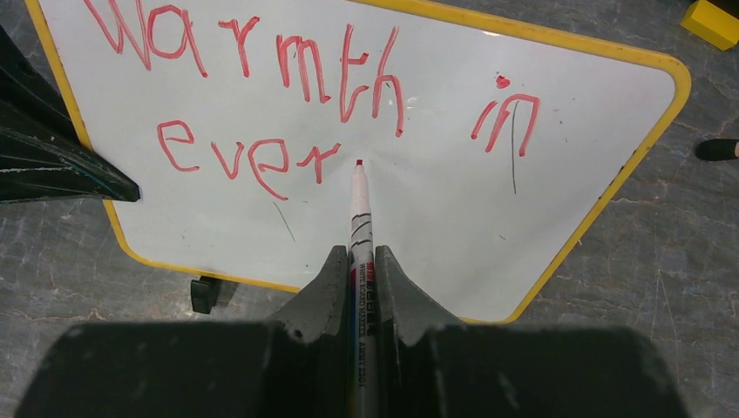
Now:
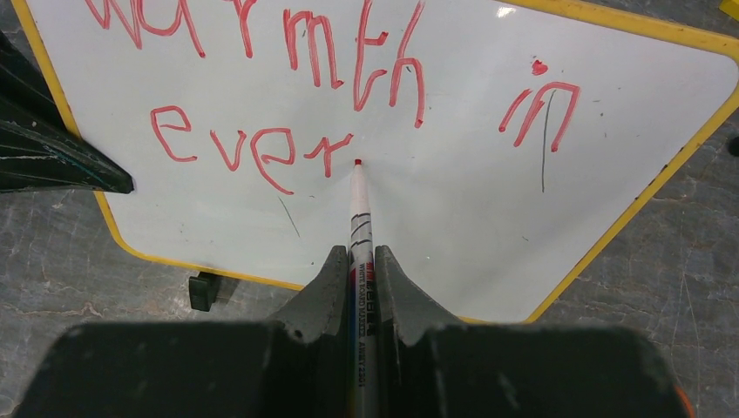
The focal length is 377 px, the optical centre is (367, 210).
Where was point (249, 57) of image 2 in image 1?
[246, 76]
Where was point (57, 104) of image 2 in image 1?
[72, 121]
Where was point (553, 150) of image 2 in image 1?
[521, 155]
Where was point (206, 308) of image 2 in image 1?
[207, 311]
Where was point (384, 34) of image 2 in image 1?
[365, 55]
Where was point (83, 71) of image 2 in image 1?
[97, 91]
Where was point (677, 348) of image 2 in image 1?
[655, 342]
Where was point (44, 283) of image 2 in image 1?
[53, 290]
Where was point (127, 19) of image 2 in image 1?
[138, 45]
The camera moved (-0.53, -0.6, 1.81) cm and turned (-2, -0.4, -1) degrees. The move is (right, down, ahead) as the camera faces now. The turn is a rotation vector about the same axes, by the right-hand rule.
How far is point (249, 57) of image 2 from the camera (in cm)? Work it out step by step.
Same point in image 1: (246, 76)
Lens distortion: small
Corrected for the turn = (246, 76) rotated by (2, 0.4, 1) degrees = (250, 59)
Disparity in y = 59 - 57 = 2 px, too small to triangulate
Depth by eye: about 16.1 cm
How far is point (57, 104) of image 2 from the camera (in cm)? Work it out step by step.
Same point in image 1: (72, 121)
Lens distortion: small
Corrected for the turn = (72, 121) rotated by (2, 0.4, 1) degrees = (75, 102)
Disparity in x = 75 - 57 = 18 px
Pixels from centre = 75 - 367 = -292 px
Depth = (focal length * move right - pixels from centre * move ahead) / disparity = (377 * (-0.53) - (-292) * 1.81) / 18 = (-199.81 - (-528.52)) / 18 = 328.71 / 18 = 18.3 cm
